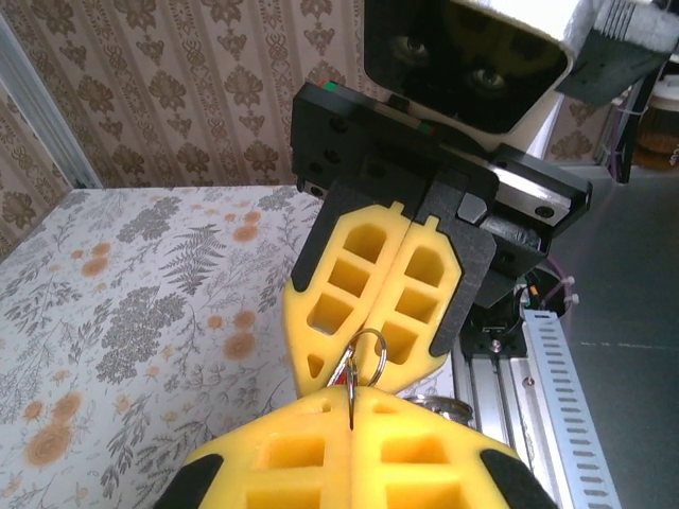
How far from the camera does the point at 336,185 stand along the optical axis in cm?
12.5

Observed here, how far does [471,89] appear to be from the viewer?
10.4 cm

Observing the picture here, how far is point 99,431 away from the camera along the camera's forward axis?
0.446m

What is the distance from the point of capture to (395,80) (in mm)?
115

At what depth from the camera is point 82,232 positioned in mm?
711

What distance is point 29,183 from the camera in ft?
2.509

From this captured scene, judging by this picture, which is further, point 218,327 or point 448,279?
point 218,327

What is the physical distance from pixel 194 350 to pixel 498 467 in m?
0.504

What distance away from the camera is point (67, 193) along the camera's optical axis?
84.2 centimetres

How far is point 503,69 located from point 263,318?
0.485m

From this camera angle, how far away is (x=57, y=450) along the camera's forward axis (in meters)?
0.434

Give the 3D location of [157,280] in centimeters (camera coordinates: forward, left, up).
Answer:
(60.8, 27.4, -3.7)

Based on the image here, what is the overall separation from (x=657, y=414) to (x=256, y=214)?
59.2 cm

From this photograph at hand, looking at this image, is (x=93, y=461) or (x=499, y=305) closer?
(x=93, y=461)

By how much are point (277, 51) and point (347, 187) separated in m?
0.622

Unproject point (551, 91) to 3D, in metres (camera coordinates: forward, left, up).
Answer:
(0.093, -0.047, 0.037)

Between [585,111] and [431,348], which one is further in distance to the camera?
[585,111]
